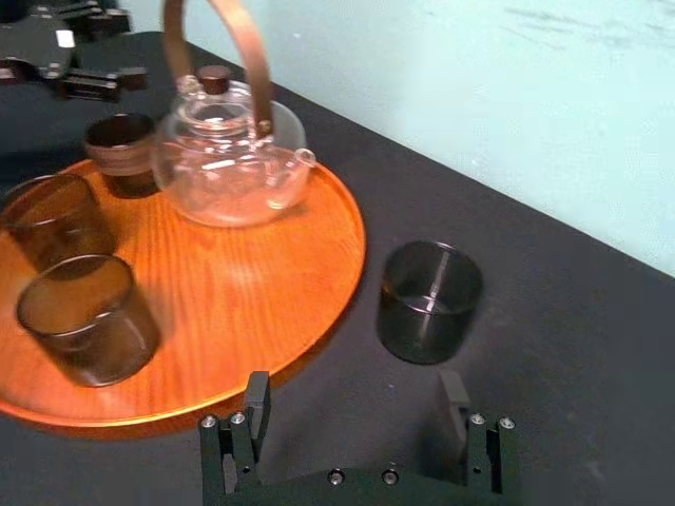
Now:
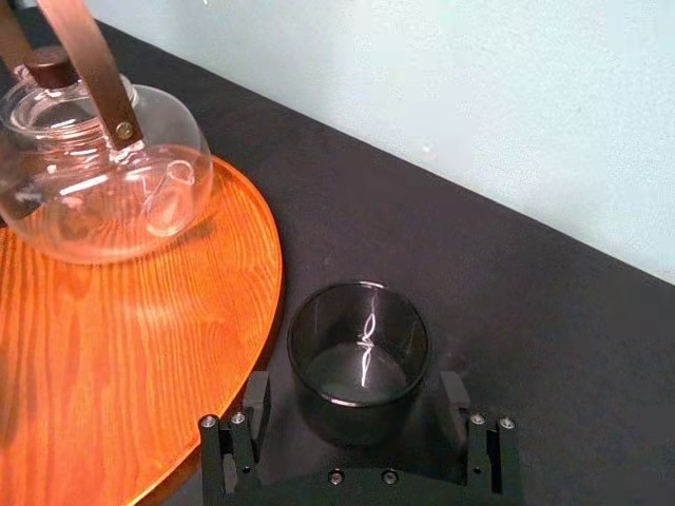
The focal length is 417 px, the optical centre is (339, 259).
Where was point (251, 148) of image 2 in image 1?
[331, 153]
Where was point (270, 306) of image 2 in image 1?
[354, 265]
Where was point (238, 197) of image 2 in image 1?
[325, 188]
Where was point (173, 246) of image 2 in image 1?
[276, 219]
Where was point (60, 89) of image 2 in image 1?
[215, 95]
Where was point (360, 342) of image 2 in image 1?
[426, 296]
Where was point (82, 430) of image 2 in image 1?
[221, 335]
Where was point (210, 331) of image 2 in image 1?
[309, 279]
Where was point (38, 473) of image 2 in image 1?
[195, 358]
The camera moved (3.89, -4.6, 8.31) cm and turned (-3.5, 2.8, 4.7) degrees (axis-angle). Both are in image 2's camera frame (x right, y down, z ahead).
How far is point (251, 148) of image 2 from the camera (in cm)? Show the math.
Same point in image 1: (331, 153)
Lens distortion: small
Corrected for the turn = (331, 153) rotated by (3.5, -2.8, -4.7) degrees = (300, 127)
Disparity in x = 300 − 251 = 49 px
Pixels from centre = 300 − 339 = -39 px
Depth = (focal length × move right − pixels from centre × move ahead) / disparity = (417 × 3.89 − (-39) × 8.31) / 49 = (1622.13 − (-324.09)) / 49 = 1946.22 / 49 = 39.7 cm
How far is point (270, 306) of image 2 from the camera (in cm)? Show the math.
Same point in image 1: (354, 265)
Lens distortion: small
Corrected for the turn = (354, 265) rotated by (3.5, -2.8, -4.7) degrees = (333, 239)
Disparity in y = 239 − 306 = -67 px
Pixels from centre = 239 − 259 = -20 px
Depth = (focal length × move down − pixels from centre × move ahead) / disparity = (417 × (-4.6) − (-20) × 8.31) / (-67) = (-1918.2 − (-166.2)) / (-67) = -1752 / (-67) = 26.1 cm
